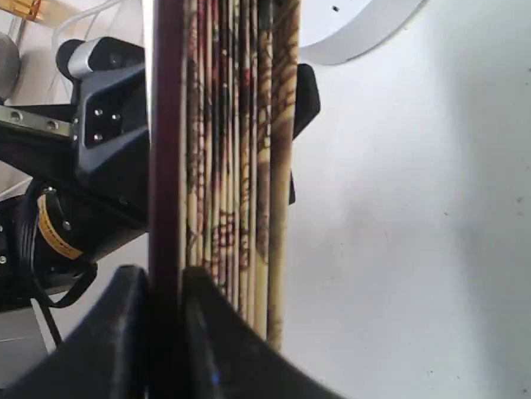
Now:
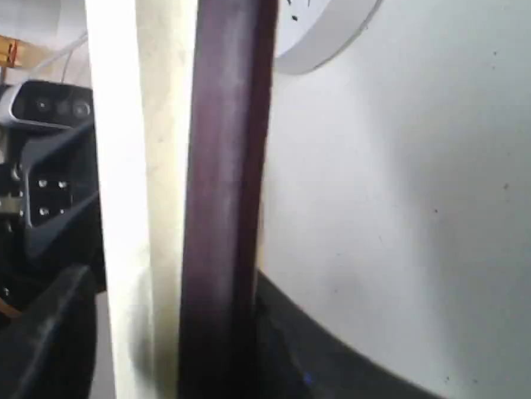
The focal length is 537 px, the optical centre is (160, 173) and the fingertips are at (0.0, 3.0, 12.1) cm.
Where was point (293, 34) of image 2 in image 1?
[334, 25]
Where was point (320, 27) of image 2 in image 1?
[362, 20]
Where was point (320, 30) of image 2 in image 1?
[361, 24]
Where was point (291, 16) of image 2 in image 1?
[332, 7]
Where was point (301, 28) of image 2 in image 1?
[343, 19]
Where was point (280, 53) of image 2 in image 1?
[316, 39]
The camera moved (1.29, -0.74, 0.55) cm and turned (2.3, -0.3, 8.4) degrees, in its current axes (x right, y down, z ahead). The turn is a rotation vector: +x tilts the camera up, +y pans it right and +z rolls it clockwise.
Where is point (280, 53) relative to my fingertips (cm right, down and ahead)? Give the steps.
Same point in image 1: (316, 39)
Lens distortion: small
With the camera's turn undone = (316, 39) rotated by (-2.3, 0.3, -8.4) degrees = (298, 40)
Shift in x = 298 − 280 = 18 px
Pixels from centre = 298 − 160 = 138 px
Depth = (focal length × move right − pixels from centre × move ahead) / shift = (537 × 1.29 − 138 × 0.55) / 18 = (692.73 − 75.9) / 18 = 616.83 / 18 = 34.3 cm
Right of the camera = (x − centre x) × depth / focal length = (280 − 160) × 34.3 / 537 = 7.7 cm
Down from the camera = (y − centre y) × depth / focal length = (53 − 173) × 34.3 / 537 = -7.7 cm
Offset = (right, down, depth) − fingertips = (7.7, -7.7, 34.3) − (0.0, 3.0, 12.1) = (7.7, -10.7, 22.2) cm
Between the fingers? no
